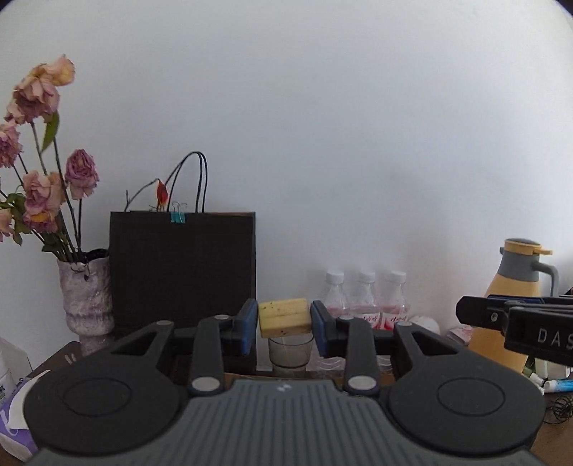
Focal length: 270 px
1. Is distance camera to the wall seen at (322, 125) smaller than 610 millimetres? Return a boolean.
true
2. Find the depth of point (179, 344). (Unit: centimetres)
About 8.8 centimetres.
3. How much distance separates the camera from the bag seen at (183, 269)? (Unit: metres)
The depth is 0.385 metres.
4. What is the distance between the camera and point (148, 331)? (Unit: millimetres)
Estimated at 85 millimetres.
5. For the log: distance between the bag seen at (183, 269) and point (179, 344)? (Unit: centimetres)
Just about 31.9 centimetres.
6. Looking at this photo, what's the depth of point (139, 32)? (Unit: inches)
The camera is 16.5 inches from point (139, 32).
